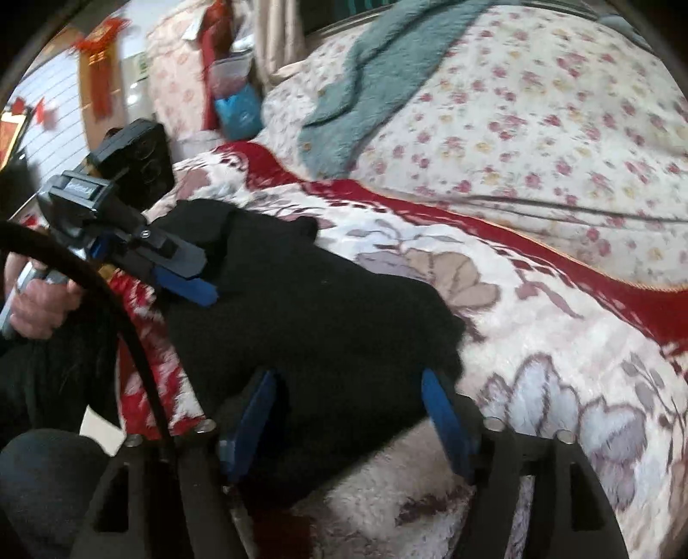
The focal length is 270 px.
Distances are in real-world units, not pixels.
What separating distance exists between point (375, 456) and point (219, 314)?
114 mm

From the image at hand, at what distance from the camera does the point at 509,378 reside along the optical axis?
0.388 ft

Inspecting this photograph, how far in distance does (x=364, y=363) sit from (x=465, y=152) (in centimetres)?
41.7

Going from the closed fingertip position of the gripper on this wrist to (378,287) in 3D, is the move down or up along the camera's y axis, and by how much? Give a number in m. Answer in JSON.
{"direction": "up", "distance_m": 0.045}

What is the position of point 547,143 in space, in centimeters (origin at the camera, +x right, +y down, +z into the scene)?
(31.6, -25.3, 26.6)

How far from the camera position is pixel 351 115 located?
0.48m

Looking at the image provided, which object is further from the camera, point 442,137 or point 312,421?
point 442,137

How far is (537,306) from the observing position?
0.16 metres

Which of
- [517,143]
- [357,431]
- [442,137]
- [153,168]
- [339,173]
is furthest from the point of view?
[339,173]

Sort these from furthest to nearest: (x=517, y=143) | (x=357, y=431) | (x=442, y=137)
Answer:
(x=442, y=137)
(x=517, y=143)
(x=357, y=431)

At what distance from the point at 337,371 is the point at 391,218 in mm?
265

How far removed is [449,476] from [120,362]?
26.6 centimetres

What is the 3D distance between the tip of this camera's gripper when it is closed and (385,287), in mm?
50

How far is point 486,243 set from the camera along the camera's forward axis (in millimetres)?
265

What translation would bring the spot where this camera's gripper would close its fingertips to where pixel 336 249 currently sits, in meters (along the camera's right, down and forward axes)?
(-0.010, -0.090, 0.123)

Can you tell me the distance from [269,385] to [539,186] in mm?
416

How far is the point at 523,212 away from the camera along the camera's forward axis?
309 mm

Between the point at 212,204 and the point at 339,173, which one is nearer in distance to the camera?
the point at 212,204

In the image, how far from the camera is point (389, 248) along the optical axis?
240mm

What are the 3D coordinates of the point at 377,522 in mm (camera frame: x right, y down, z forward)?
(12, 80, 72)

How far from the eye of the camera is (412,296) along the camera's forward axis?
0.437ft

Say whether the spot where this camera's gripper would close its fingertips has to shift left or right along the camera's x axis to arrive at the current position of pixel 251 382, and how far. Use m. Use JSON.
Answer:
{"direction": "left", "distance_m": 0.039}

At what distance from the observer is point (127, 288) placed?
10.05 inches

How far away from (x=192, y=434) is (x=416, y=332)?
0.339 ft

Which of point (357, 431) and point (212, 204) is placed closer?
point (357, 431)

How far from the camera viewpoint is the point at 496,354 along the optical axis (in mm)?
131

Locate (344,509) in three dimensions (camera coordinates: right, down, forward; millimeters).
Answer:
(0, 77, 78)
